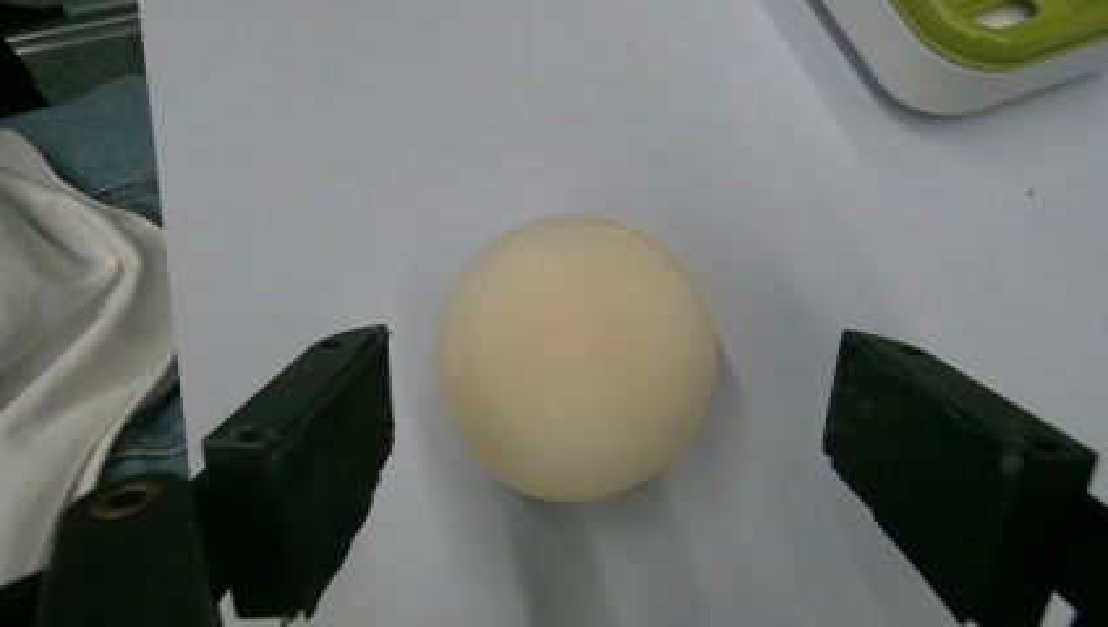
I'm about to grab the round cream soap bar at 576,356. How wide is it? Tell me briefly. roughly 0.063 m
